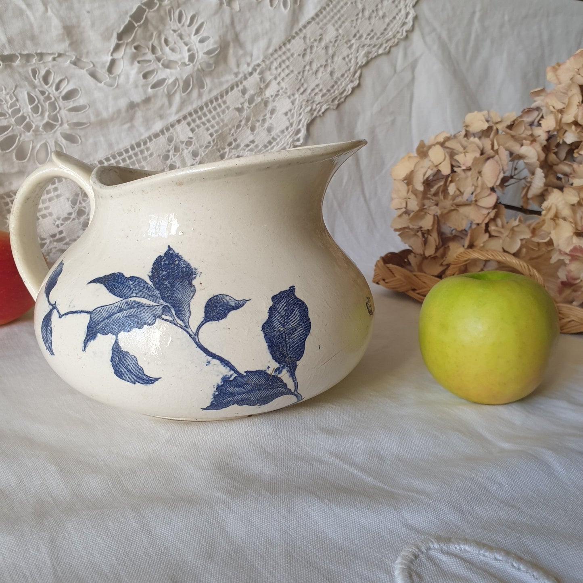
The distance between the camera and the ceramic pitcher comes out to 42.0 cm.
The distance between the camera and the jug handle comes out to 50.7 cm.
The distance between the camera and the jug rim comes out to 40.7 cm.
The distance between the camera and the green apple at column 488, row 335 comes out to 46.2 cm.
The distance between the camera and the surface at column 424, row 455 comes out to 44.2 cm.
The distance between the camera and the surface at column 11, row 406 comes out to 48.9 cm.
Relative to the camera, the surface at column 198, row 349 sits at a depth of 41.6 cm.
